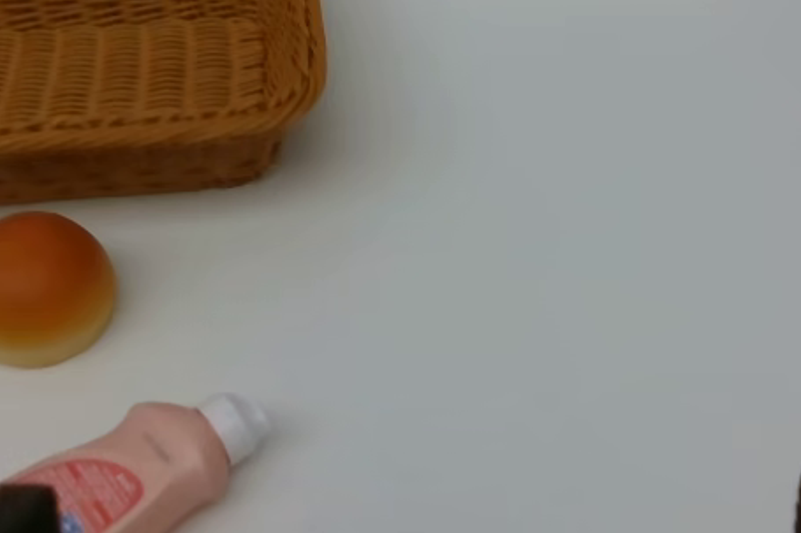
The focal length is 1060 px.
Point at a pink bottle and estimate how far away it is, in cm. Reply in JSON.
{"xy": [131, 484], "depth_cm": 39.2}
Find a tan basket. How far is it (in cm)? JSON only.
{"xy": [99, 53], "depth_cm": 61.6}
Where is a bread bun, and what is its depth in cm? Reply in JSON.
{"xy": [32, 278], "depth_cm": 45.2}
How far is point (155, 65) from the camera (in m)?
0.61
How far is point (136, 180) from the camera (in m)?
0.53
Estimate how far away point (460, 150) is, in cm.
55.8
